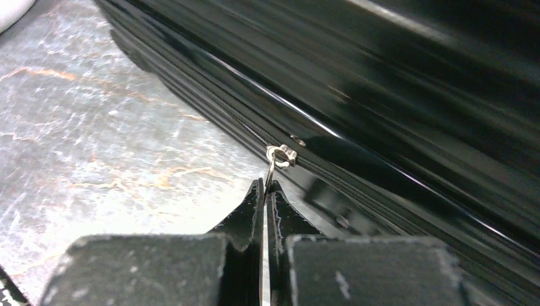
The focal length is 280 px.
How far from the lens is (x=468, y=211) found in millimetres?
96

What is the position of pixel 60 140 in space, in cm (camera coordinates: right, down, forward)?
(-21.5, -1.4, 28.1)

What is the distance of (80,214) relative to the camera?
24.5 centimetres

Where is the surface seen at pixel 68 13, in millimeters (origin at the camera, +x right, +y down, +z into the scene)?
(-268, -188, 365)

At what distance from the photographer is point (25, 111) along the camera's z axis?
303 mm

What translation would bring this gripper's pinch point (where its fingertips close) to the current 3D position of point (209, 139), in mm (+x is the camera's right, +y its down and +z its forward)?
(-54, -31, 112)

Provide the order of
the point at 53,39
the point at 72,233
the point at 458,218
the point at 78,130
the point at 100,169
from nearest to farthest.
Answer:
the point at 458,218 → the point at 72,233 → the point at 100,169 → the point at 78,130 → the point at 53,39

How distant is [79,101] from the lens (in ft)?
0.984

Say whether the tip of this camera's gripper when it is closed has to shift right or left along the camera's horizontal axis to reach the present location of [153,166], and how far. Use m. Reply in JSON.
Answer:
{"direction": "left", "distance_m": 0.106}

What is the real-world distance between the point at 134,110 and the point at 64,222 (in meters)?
0.122

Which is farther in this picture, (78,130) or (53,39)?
(53,39)

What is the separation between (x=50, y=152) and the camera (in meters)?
0.277

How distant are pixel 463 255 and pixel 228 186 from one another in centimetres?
17.1

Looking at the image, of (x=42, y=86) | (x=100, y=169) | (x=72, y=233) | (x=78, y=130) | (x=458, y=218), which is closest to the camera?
(x=458, y=218)

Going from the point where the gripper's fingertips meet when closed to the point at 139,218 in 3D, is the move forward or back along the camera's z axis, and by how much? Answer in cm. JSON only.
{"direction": "forward", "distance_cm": 8.8}

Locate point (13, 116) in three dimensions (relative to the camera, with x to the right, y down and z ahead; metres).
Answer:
(-0.283, -0.042, 0.302)

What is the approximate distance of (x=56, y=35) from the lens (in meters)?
0.350

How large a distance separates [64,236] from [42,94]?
0.176m

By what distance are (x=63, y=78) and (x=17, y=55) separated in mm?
88

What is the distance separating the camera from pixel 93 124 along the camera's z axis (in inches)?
11.21

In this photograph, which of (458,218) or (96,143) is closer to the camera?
(458,218)

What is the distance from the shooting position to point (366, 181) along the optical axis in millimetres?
121

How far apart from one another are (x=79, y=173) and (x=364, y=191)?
0.264 metres

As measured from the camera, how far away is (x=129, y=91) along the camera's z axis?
0.975ft

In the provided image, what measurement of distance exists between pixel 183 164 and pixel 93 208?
0.089 meters

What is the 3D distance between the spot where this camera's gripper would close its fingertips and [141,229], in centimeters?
14.3

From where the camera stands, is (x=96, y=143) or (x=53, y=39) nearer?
(x=96, y=143)
